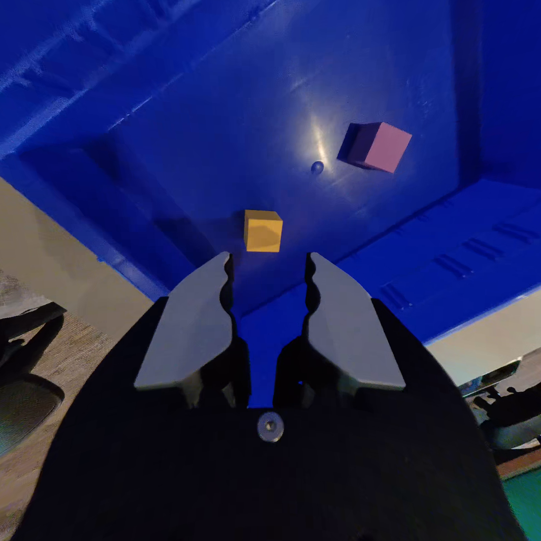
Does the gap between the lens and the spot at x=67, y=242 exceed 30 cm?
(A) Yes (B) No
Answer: (B)
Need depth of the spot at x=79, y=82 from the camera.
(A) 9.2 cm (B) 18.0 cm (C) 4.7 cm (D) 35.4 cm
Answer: (A)
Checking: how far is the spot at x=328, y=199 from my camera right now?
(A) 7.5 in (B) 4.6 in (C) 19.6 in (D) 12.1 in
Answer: (A)
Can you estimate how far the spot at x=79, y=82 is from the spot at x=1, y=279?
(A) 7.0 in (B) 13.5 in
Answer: (B)
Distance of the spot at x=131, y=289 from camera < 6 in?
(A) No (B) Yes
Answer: (A)
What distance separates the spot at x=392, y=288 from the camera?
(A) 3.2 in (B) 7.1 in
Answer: (B)
